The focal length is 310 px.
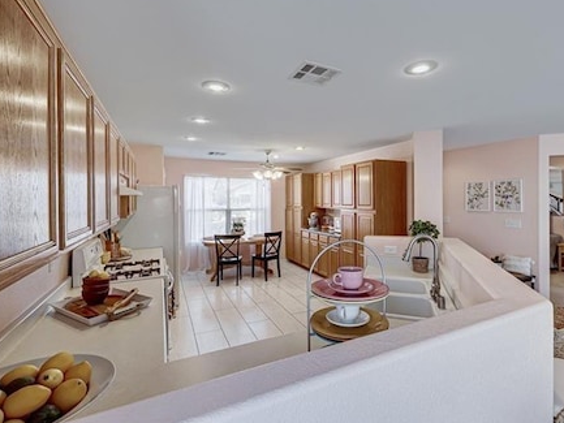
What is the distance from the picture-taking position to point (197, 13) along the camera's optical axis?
4.39 feet

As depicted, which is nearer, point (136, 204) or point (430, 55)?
point (430, 55)

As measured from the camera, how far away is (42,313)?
1892 millimetres

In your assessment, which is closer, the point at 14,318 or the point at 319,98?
the point at 14,318

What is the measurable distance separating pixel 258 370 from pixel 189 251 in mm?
6164

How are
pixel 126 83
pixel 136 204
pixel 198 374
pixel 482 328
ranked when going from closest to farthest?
pixel 482 328 < pixel 198 374 < pixel 126 83 < pixel 136 204

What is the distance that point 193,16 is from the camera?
53.4 inches

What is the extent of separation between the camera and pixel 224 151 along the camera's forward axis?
5.34m

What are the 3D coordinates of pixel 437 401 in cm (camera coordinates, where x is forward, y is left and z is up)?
(73, -38, -46)

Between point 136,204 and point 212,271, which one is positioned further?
point 212,271

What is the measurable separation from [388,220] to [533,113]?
212 cm

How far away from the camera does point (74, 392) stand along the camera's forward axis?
979 millimetres

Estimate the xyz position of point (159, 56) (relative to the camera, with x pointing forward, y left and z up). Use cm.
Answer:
(177, 68, 88)

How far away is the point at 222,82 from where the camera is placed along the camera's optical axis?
7.07ft

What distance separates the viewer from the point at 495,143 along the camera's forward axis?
4176 mm

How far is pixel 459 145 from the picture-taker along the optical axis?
4423 millimetres

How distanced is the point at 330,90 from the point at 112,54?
1392mm

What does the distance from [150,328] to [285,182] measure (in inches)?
228

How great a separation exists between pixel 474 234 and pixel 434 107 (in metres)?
2.88

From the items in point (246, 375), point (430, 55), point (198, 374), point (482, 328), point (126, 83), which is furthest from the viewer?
point (126, 83)

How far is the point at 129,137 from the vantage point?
4.18 meters

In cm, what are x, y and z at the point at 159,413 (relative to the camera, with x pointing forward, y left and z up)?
(53, 19, -33)

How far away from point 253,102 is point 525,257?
4.00 meters
